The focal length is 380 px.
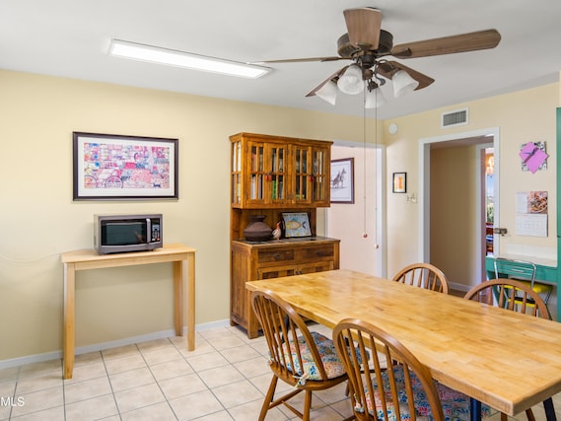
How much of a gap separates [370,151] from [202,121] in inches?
101

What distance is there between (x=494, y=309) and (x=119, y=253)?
107 inches

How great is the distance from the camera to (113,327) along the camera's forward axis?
351 cm

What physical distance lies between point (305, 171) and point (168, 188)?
145 centimetres

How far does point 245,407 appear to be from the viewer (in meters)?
2.50

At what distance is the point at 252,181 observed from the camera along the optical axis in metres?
3.86

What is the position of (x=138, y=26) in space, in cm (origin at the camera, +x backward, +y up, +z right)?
(-233, 112, -87)

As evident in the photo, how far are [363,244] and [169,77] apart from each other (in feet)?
11.7

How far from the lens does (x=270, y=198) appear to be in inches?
155

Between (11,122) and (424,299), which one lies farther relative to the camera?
(11,122)

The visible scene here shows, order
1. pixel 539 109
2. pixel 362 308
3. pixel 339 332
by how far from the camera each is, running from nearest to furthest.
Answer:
pixel 339 332 < pixel 362 308 < pixel 539 109

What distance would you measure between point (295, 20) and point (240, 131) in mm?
1973

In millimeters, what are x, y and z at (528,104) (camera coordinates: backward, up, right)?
(-3777, 1028, 2397)

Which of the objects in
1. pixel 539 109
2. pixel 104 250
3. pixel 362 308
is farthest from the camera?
pixel 539 109

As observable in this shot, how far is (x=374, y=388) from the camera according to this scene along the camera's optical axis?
5.93 ft

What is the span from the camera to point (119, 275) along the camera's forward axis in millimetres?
3536

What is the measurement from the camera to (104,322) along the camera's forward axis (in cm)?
347

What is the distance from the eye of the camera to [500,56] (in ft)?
9.51

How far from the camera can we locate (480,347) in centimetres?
158

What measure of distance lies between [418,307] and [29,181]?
3112 mm

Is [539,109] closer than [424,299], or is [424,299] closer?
[424,299]

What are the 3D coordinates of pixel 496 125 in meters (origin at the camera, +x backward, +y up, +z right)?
(-4.04, 0.88, 2.23)

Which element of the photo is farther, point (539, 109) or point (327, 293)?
point (539, 109)
